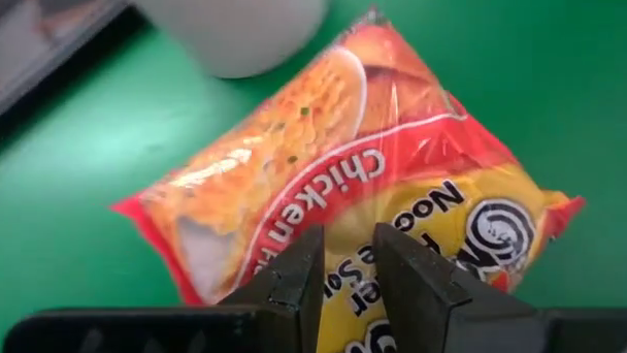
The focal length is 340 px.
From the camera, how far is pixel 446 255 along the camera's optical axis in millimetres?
98

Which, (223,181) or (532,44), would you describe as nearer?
(223,181)

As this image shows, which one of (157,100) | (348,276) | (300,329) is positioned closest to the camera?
(300,329)

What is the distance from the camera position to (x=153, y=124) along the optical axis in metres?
0.21

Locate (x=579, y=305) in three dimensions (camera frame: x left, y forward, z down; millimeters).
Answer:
(-90, 109, 43)

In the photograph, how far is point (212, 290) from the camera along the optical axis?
114 mm

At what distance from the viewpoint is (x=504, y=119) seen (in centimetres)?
13.8

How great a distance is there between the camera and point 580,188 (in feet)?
0.40

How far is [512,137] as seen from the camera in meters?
0.14

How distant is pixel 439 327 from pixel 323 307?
47 mm

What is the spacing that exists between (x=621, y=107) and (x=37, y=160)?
1.072ft

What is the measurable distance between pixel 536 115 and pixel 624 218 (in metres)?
0.05

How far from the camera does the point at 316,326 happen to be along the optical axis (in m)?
0.08

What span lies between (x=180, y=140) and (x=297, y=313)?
161 millimetres

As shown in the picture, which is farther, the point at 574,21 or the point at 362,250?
the point at 574,21

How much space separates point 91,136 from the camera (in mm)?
221

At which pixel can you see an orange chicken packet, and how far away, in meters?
(338, 187), 0.110 meters

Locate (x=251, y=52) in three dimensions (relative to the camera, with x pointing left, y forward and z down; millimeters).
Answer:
(33, 179, -66)
